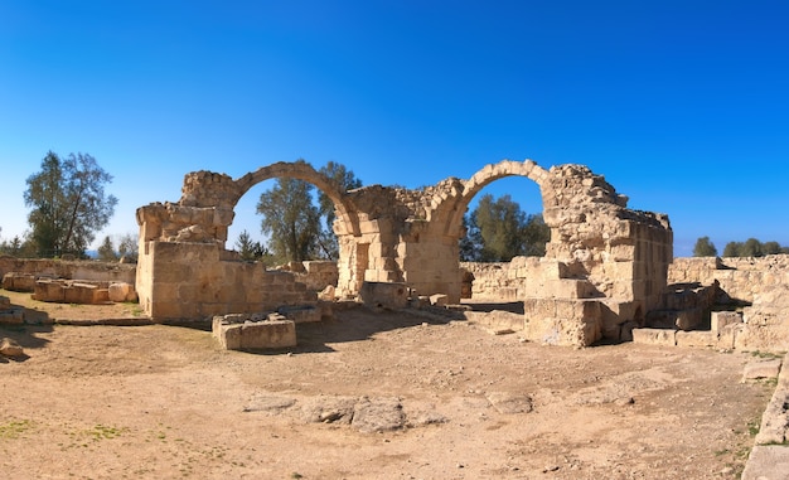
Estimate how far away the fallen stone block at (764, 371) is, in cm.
577.0
